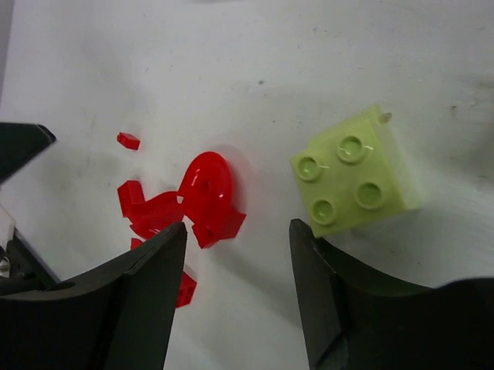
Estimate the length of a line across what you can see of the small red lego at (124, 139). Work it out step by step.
Actual span ≈ 1.8 cm
Opposite edges: (117, 136), (139, 145)
Span in pixels = sqrt((139 - 117)^2 + (145 - 136)^2) = 24 px
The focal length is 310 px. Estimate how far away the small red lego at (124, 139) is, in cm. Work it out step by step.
Distance from the camera = focal length * actual span / span in pixels = 310 * 1.8 / 24 = 23.2 cm
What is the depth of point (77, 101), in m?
0.297
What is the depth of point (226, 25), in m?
0.184
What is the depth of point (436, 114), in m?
0.118
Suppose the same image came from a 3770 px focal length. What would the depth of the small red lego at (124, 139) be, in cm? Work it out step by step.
Distance from the camera = focal length * actual span / span in pixels = 3770 * 1.8 / 24 = 282.8 cm
